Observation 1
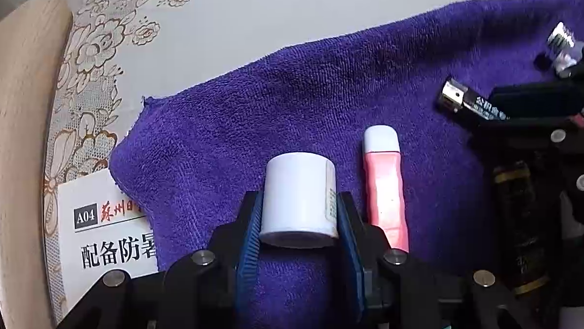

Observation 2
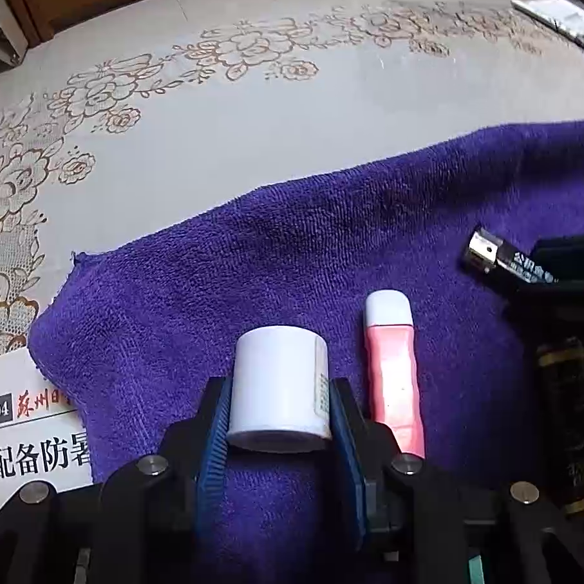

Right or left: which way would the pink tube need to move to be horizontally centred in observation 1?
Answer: Left.
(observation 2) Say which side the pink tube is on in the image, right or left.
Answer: Right.
